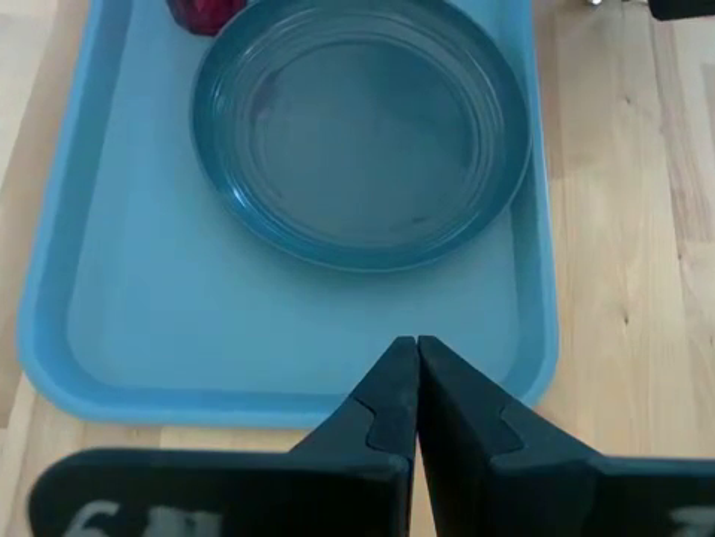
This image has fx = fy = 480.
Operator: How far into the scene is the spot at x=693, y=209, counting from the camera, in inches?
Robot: 15.5 inches
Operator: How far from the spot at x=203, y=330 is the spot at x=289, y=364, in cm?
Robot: 6.3 centimetres
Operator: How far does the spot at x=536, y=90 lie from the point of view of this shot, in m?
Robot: 0.390 metres
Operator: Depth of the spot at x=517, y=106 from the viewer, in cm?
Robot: 37.9 centimetres
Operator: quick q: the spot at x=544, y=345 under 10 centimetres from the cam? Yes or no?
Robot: No
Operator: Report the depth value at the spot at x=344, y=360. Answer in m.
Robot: 0.329 metres
